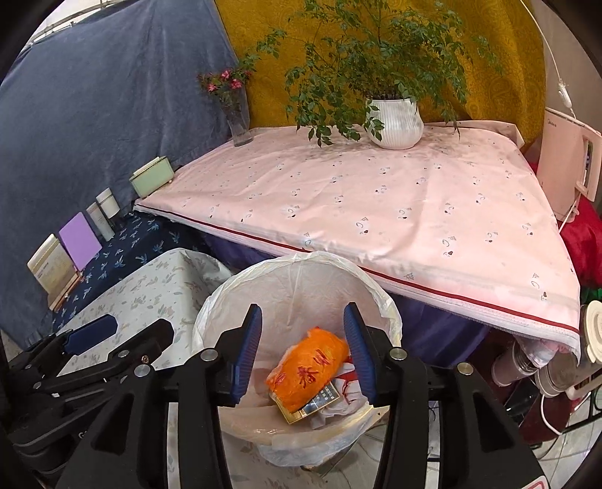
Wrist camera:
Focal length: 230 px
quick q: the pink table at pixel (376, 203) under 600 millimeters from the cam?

Yes.

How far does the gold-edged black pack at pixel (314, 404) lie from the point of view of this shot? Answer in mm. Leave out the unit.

307

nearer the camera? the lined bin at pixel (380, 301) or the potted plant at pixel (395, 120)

lined bin

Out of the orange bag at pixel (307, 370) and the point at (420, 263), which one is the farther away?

orange bag at pixel (307, 370)

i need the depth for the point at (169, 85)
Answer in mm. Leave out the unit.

755

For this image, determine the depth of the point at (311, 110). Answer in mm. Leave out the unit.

516

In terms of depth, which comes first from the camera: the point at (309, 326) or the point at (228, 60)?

point at (309, 326)

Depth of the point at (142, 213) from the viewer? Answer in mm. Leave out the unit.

902

